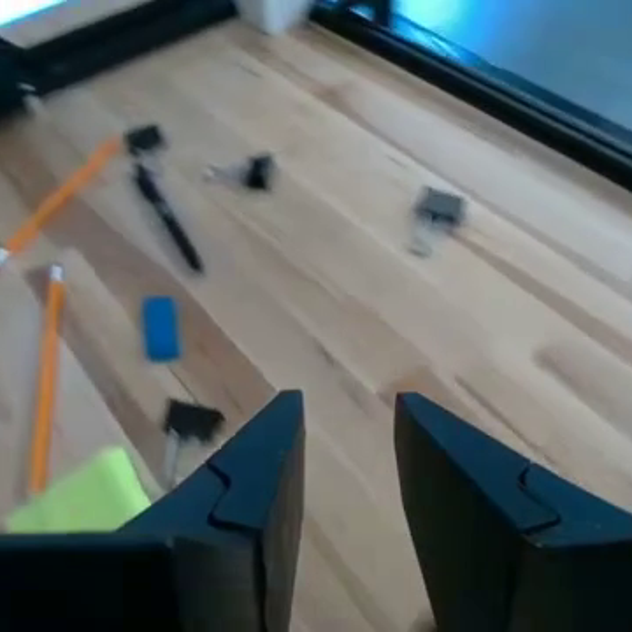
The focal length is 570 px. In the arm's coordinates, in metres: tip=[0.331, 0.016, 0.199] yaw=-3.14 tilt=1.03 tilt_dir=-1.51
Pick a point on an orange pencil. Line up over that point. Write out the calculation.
Orange pencil: pixel (64, 193)
Where the gripper would land: (365, 628)
Offset right in the picture ≈ -0.234 m
Offset up in the picture ≈ 0.329 m
Picture right, in the arm's axes = (cos(yaw), sin(yaw)) = (cos(-3.14), sin(-3.14)) = (-1.000, -0.002)
Picture up, in the arm's axes = (-sin(yaw), cos(yaw)) = (0.002, -1.000)
Move = offset right × picture right + offset up × picture up = -0.234 × (-1.000, -0.002) + 0.329 × (0.002, -1.000) = (0.235, -0.329) m
Goal = tip + move = (0.331, 0.016) + (0.235, -0.329) = (0.566, -0.313) m
Length of the move = √(0.235² + (-0.329)²) = 0.404 m
Lined up already (within 0.02 m)? 0.404 ≥ 0.02, so no
